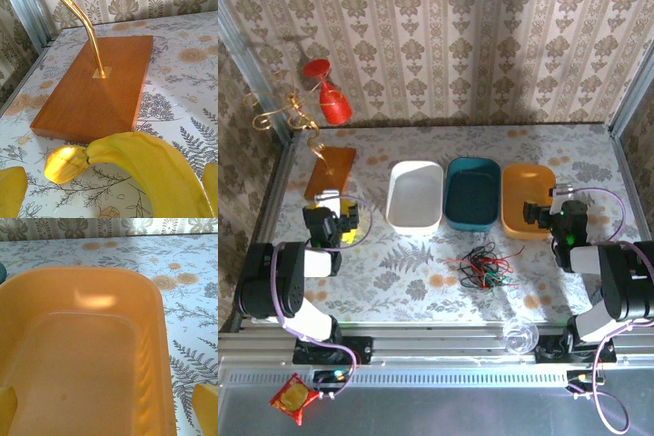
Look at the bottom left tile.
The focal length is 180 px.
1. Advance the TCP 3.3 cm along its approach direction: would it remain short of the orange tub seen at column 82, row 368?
yep
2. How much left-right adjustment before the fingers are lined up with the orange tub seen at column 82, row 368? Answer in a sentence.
The sideways correction needed to align the end effector with the orange tub seen at column 82, row 368 is 21 mm to the left.
